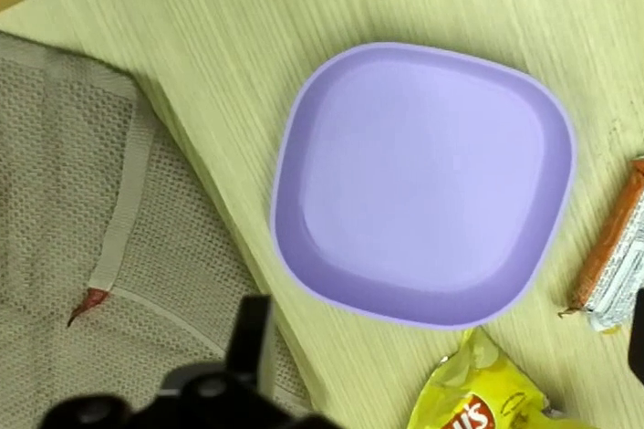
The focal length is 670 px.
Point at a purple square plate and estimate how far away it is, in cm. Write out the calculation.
Location: (421, 177)
Edge pixels: (279, 153), (561, 219)
Apparent size = √((561 − 279)² + (219 − 153)²) = 290 px
True size ≈ 18.6 cm
Depth = focal length × true size / apparent size = 670 × 18.6 / 290 = 43.0 cm
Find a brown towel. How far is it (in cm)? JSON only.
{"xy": [22, 224], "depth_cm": 49.3}
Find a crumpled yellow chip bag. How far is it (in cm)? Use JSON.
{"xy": [487, 410], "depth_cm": 47.2}
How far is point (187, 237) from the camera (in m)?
0.472
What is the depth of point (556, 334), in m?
0.492
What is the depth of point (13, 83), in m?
0.452
